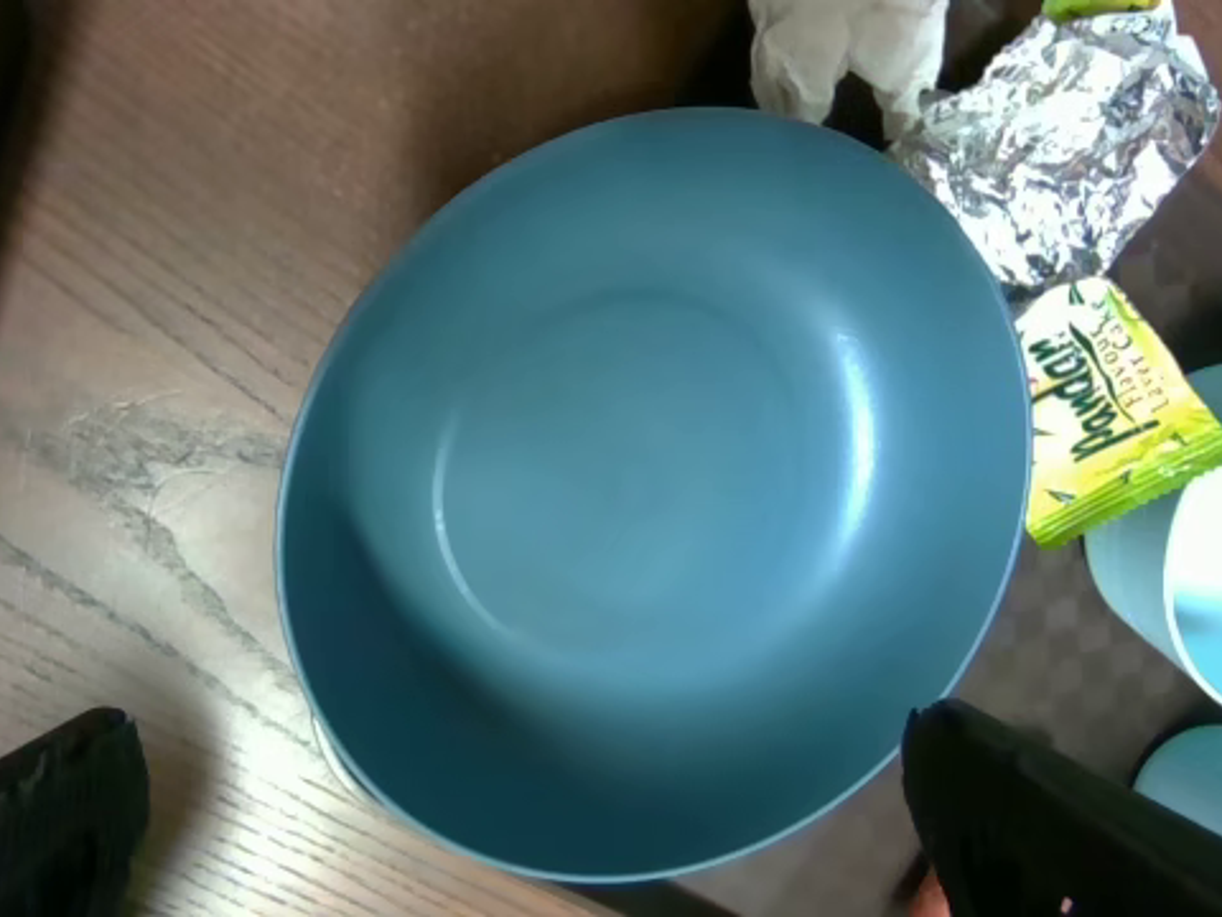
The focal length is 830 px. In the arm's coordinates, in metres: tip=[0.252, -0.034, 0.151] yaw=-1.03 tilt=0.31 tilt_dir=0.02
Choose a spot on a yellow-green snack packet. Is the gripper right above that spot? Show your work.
Yellow-green snack packet: at (1131, 434)
Where the gripper would land: (432, 483)
Gap right in the picture ≈ 0.195 m
Gap up in the picture ≈ 0.017 m
Picture right, in the arm's axes = (cos(yaw), sin(yaw)) = (cos(-1.03), sin(-1.03)) = (0.515, -0.857)
Picture up, in the arm's axes = (-sin(yaw), cos(yaw)) = (0.857, 0.515)
Move = gap right × picture right + gap up × picture up = 0.195 × (0.515, -0.857) + 0.017 × (0.857, 0.515) = (0.115, -0.158) m
Target = tip + move = (0.252, -0.034) + (0.115, -0.158) = (0.367, -0.192) m
Length of the move = √(0.115² + (-0.158)²) = 0.195 m
Lined up (within 0.02 m)? 0.195 ≥ 0.02, so no
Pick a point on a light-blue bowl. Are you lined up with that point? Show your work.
Light-blue bowl: at (655, 492)
Where the gripper would land: (432, 483)
Gap right in the picture ≈ 0.069 m
Gap up in the picture ≈ -0.007 m
Picture right, in the arm's axes = (cos(yaw), sin(yaw)) = (cos(-1.03), sin(-1.03)) = (0.515, -0.857)
Picture up, in the arm's axes = (-sin(yaw), cos(yaw)) = (0.857, 0.515)
Move = gap right × picture right + gap up × picture up = 0.069 × (0.515, -0.857) + (-0.007) × (0.857, 0.515) = (0.030, -0.063) m
Target = tip + move = (0.252, -0.034) + (0.030, -0.063) = (0.282, -0.097) m
Length of the move = √(0.030² + (-0.063)²) = 0.070 m
Lined up (within 0.02 m)? 0.070 ≥ 0.02, so no
